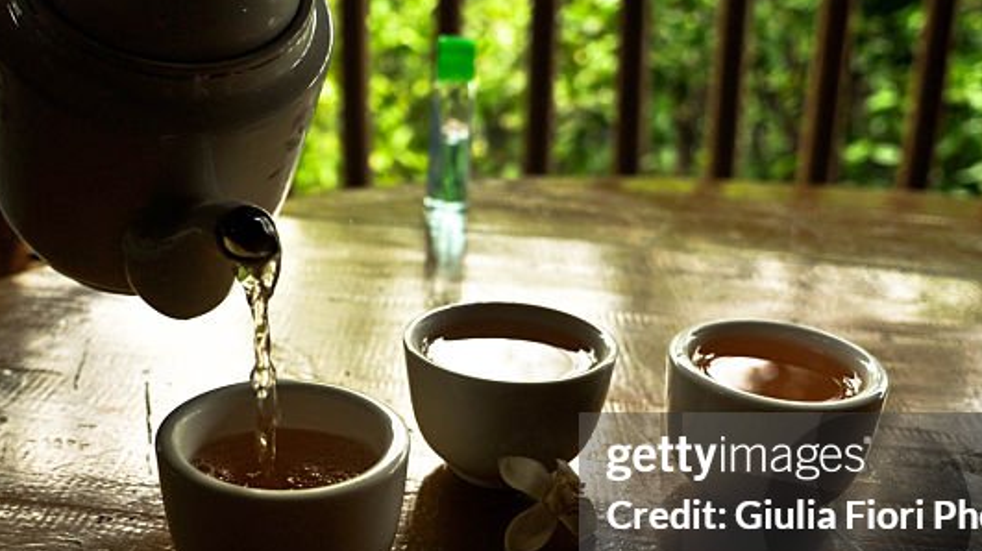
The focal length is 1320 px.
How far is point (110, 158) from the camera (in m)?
0.430
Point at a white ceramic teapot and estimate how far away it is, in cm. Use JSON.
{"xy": [148, 71], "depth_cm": 42.1}
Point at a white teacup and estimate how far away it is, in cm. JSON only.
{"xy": [283, 520], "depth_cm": 41.3}
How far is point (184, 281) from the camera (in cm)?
43.8
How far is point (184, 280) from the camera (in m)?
0.437
